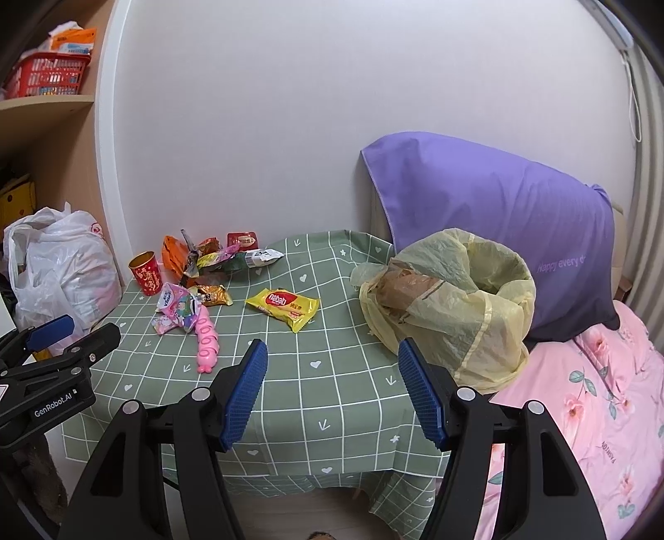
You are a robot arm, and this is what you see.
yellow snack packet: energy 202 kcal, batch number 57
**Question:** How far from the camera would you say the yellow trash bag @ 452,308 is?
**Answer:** 0.260 m.

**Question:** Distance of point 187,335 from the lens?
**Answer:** 0.380 m.

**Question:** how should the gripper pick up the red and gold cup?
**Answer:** gently by its sides, without crushing it

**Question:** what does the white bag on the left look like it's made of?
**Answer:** thin plastic

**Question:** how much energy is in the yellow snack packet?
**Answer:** 202 kcal

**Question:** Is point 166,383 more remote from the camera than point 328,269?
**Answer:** No.

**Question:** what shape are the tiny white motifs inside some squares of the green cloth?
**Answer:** hearts and little arrows

